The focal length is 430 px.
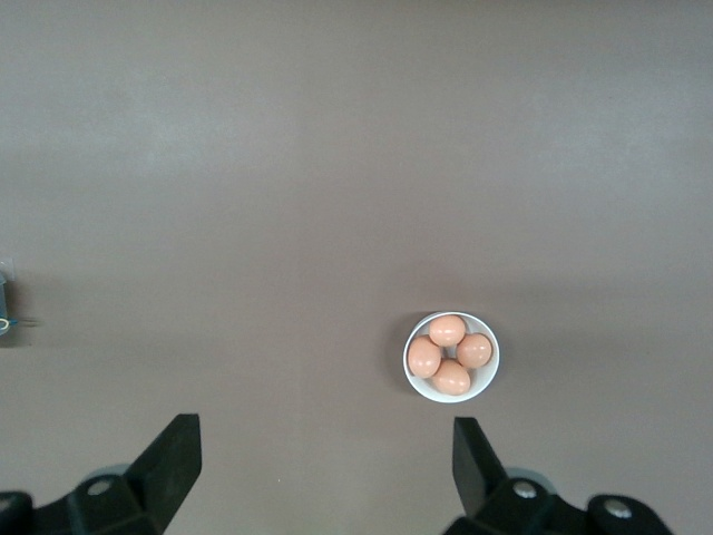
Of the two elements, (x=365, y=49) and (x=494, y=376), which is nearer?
(x=365, y=49)

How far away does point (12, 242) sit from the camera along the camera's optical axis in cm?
55.4

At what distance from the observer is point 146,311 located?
1.869 ft

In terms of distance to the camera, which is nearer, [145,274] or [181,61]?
[181,61]

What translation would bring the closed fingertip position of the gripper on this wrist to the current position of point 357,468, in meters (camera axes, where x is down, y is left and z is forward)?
(0.222, -0.008, 0.442)

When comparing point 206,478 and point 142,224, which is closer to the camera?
point 142,224

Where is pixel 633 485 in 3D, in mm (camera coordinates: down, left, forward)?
(306, -388, 604)

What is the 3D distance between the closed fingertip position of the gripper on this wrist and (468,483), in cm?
5.7

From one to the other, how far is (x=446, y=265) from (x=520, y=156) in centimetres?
16.3

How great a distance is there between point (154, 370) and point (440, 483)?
429 millimetres

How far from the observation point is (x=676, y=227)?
546 mm

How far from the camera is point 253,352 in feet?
1.90

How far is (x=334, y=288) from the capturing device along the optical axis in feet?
1.85

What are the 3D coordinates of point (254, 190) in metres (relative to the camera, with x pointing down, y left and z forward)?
(-0.099, 0.131, 0.541)

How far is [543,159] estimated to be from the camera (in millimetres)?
533

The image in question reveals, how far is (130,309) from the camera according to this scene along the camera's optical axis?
569 mm

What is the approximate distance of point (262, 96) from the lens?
1.708 ft

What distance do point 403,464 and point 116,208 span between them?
1.691ft

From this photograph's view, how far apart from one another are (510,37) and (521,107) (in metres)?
0.08

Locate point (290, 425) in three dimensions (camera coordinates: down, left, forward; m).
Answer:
(0.216, 0.096, 0.596)

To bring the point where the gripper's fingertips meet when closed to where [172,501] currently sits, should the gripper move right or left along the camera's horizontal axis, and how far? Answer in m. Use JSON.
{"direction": "left", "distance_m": 0.045}

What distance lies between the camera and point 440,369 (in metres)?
0.54

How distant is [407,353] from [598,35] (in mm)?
447

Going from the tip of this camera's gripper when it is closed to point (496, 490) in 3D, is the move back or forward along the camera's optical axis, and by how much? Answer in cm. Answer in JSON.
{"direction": "back", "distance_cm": 5.6}

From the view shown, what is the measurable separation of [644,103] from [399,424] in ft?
1.69
